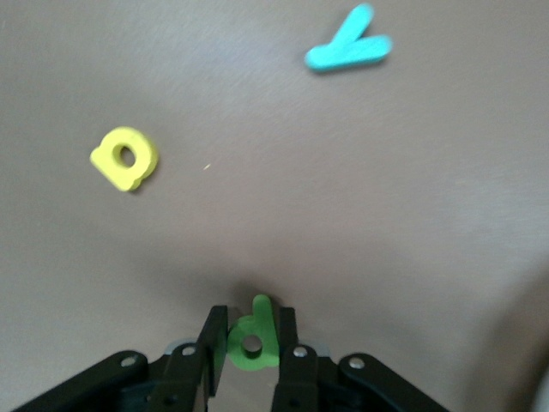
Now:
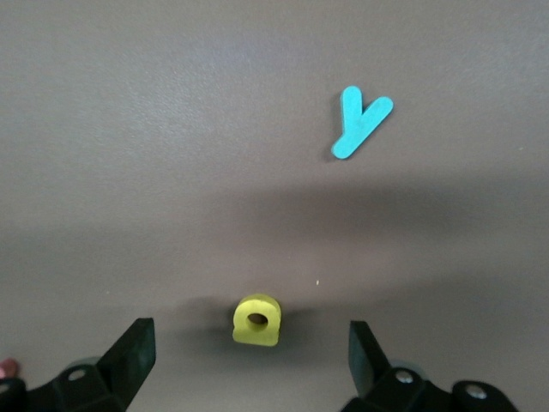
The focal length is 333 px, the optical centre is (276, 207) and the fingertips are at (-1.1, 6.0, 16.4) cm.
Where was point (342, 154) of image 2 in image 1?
[313, 61]
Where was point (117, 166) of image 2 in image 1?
out of view
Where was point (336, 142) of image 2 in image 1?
[315, 47]
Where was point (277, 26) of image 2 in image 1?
out of view
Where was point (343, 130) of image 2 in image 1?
[329, 41]
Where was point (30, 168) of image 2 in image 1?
out of view
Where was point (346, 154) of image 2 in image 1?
[315, 65]
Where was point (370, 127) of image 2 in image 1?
[352, 56]
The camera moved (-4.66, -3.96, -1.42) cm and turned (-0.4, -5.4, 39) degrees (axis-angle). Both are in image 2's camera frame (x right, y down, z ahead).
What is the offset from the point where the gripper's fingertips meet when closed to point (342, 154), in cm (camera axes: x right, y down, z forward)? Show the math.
Match in image 1: (313, 61)
Lens distortion: small
Without the rotation = (313, 61) rotated by (0.4, 5.4, -39) degrees = (241, 57)
Shift in x = 241 - 342 = -101 px
Pixels from centre = 241 - 276 = -35 px
Depth = (focal length * move right - pixels from centre * move ahead) / shift = (333 * (-4.66) - (-35) * (-1.42)) / (-101) = (-1551.78 - 49.7) / (-101) = -1601.48 / (-101) = 15.9 cm
Right of the camera = (x - centre x) * depth / focal length = (342 - 276) * 15.9 / 333 = 3.2 cm
Down from the camera = (y - centre y) * depth / focal length = (154 - 207) * 15.9 / 333 = -2.5 cm
Offset = (right, down, depth) - fingertips = (3.2, -2.5, 15.9) - (-1.1, 6.0, 16.4) = (4.3, -8.5, -0.5) cm
Would the fingertips close on that exact spot? no
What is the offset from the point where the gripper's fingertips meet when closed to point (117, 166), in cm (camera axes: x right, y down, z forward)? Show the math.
Match in image 1: out of view, so can't triangulate
Depth by eye ≈ 17.2 cm
Right of the camera = (x - centre x) * depth / focal length = (117 - 276) * 17.2 / 333 = -8.2 cm
Down from the camera = (y - centre y) * depth / focal length = (166 - 207) * 17.2 / 333 = -2.1 cm
Offset = (right, down, depth) - fingertips = (-8.2, -2.1, 17.2) - (-1.1, 6.0, 16.4) = (-7.1, -8.1, 0.8) cm
Would the fingertips close on that exact spot? no
